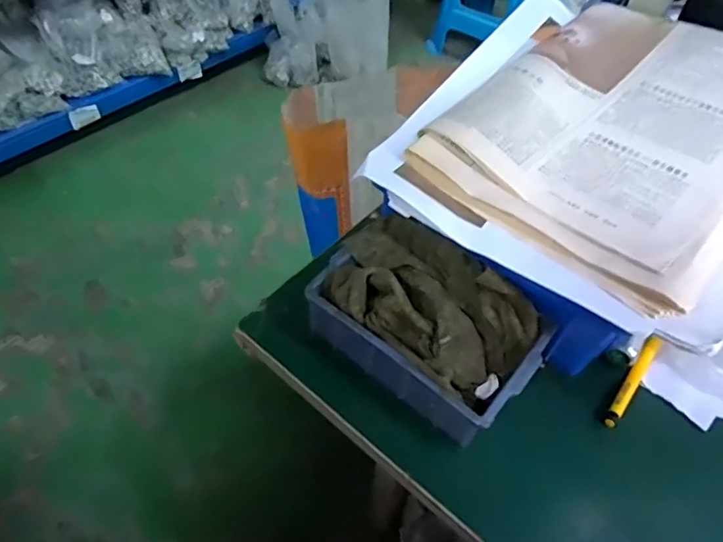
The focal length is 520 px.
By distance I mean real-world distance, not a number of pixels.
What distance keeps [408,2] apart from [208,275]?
1681mm

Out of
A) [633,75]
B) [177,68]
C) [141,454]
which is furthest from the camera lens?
[177,68]

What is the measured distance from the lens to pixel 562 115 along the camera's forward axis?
390mm

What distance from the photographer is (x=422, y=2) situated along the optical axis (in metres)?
2.348

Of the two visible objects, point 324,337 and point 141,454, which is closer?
point 324,337

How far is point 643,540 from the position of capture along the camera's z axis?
1.027ft

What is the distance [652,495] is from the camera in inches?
12.88

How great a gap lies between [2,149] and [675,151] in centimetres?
162.1

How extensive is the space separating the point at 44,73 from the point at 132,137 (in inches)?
11.77

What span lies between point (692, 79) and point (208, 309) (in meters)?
1.128

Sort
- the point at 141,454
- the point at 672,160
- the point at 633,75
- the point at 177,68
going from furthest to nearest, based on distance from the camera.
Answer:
the point at 177,68
the point at 141,454
the point at 633,75
the point at 672,160

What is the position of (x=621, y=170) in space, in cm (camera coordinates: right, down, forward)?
(17.9, -6.9, 35.5)

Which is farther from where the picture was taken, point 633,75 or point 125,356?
point 125,356

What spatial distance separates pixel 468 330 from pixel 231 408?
96.0 centimetres

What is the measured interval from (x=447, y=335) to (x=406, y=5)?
2.338m

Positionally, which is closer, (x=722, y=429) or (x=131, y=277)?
(x=722, y=429)

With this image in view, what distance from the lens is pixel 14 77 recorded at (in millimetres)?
1416

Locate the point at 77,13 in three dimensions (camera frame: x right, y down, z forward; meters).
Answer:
(-0.826, -0.748, 1.497)

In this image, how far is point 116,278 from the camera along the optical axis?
1.248 meters

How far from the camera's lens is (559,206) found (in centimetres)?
33.8

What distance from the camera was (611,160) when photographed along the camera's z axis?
0.362 metres

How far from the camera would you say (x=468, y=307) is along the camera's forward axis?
0.356 m

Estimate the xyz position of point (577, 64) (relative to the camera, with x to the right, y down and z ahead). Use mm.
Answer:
(178, -170, 424)
